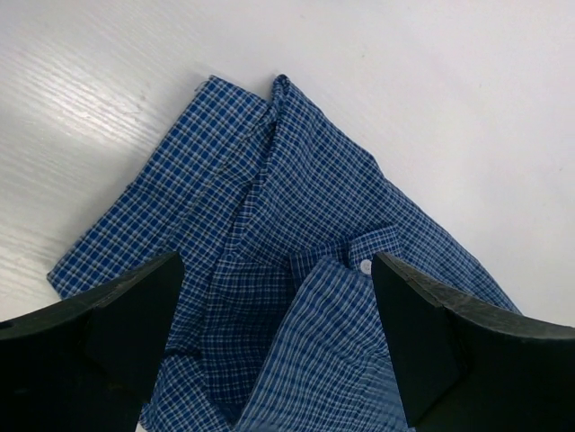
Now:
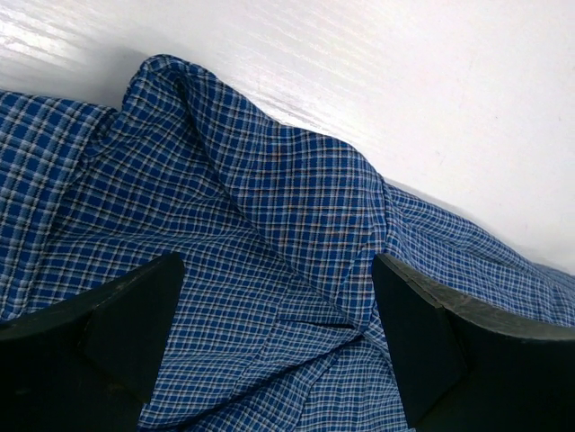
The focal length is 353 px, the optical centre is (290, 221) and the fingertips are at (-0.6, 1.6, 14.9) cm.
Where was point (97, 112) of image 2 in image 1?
[262, 109]
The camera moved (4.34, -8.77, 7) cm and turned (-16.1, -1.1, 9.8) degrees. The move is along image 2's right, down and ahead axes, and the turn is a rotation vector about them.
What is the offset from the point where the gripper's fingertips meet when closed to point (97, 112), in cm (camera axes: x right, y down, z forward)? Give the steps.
In image 1: (262, 109)
Lens distortion: small
With the camera's turn undone = (262, 109) rotated by (16.1, 1.1, -9.8) degrees = (235, -6)
Parallax in x = 235 - 97 = 138 px
Pixels from centre = 235 - 290 = -55 px
Depth = (focal length * move right - pixels from centre * move ahead) / parallax = (353 * 4.34 - (-55) * 7) / 138 = (1532.02 - (-385)) / 138 = 1917.02 / 138 = 13.9 cm
Right of the camera = (x - centre x) * depth / focal length = (97 - 290) * 13.9 / 353 = -7.6 cm
Down from the camera = (y - centre y) * depth / focal length = (112 - 221) * 13.9 / 353 = -4.3 cm
From the fingertips = (right, down, depth) - fingertips = (-7.6, -4.3, 13.9) - (-0.6, 1.6, 14.9) = (-7.0, -5.9, -1.0) cm
Between the fingers? no
